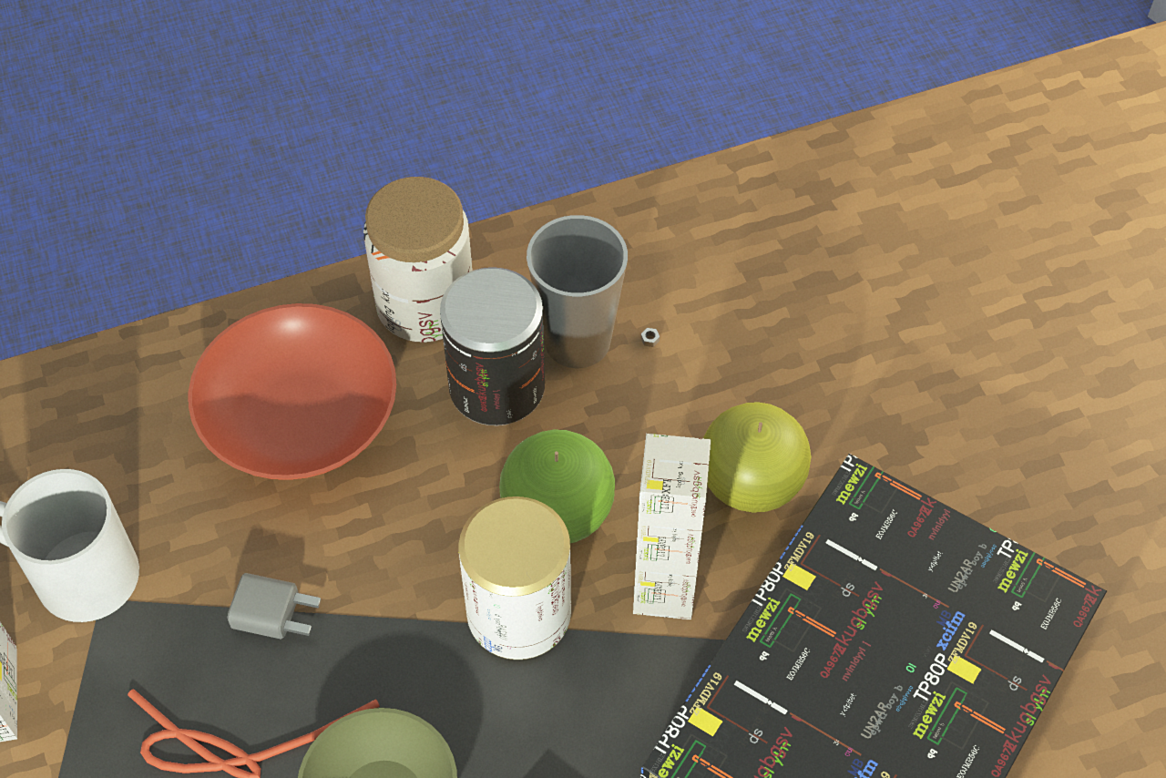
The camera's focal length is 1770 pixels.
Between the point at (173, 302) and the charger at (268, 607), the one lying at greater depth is the point at (173, 302).
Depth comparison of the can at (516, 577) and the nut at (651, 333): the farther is the nut.
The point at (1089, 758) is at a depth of 1.21 m.
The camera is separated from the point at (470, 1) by 2.51 m.
